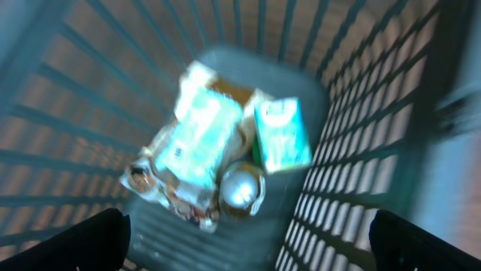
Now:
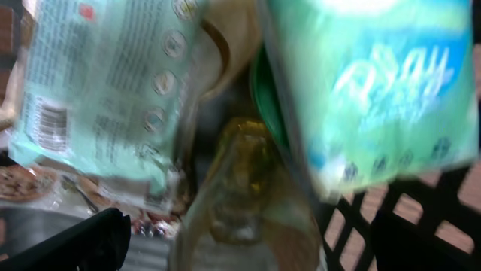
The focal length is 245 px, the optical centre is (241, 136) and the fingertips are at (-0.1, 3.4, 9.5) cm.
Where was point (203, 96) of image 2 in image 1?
[233, 154]
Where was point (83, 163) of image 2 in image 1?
[181, 173]
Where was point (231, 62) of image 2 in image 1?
[246, 142]
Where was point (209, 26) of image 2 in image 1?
[240, 131]
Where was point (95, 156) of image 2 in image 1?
[187, 169]
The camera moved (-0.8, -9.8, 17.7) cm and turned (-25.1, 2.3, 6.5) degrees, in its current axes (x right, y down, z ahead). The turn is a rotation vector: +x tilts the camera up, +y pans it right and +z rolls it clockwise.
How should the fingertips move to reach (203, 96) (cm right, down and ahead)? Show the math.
In image 1: (233, 154)
Lens distortion: small
Without the rotation = (233, 154) rotated by (25.1, -2.3, -6.5) degrees = (218, 44)
Shift in y = 44 − 96 = -52 px
Pixels from centre = 44 − 136 = -92 px
Depth = (focal length × move down − pixels from centre × move ahead) / shift = (245 × (-9.8) − (-92) × 17.7) / (-52) = (-2401 − (-1628.4)) / (-52) = -772.6 / (-52) = 14.9 cm
Right of the camera = (x − centre x) × depth / focal length = (203 − 241) × 14.9 / 245 = -2.3 cm
Down from the camera = (y − centre y) × depth / focal length = (96 − 136) × 14.9 / 245 = -2.4 cm
From the fingertips = (right, down, depth) − fingertips = (-2.3, -2.4, 14.9) − (-0.1, 3.4, 9.5) = (-2.2, -5.8, 5.4) cm
Between the fingers? no
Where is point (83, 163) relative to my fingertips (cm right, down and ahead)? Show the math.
In image 1: (181, 173)
Lens distortion: small
Without the rotation = (181, 173) rotated by (25.1, -2.3, -6.5) degrees = (167, 71)
Shift in y = 71 − 163 = -92 px
Pixels from centre = 71 − 136 = -65 px
Depth = (focal length × move down − pixels from centre × move ahead) / shift = (245 × (-9.8) − (-65) × 17.7) / (-92) = (-2401 − (-1150.5)) / (-92) = -1250.5 / (-92) = 13.6 cm
Right of the camera = (x − centre x) × depth / focal length = (83 − 241) × 13.6 / 245 = -8.8 cm
Down from the camera = (y − centre y) × depth / focal length = (163 − 136) × 13.6 / 245 = 1.5 cm
From the fingertips = (right, down, depth) − fingertips = (-8.8, 1.5, 13.6) − (-0.1, 3.4, 9.5) = (-8.7, -1.9, 4.1) cm
Between the fingers? no
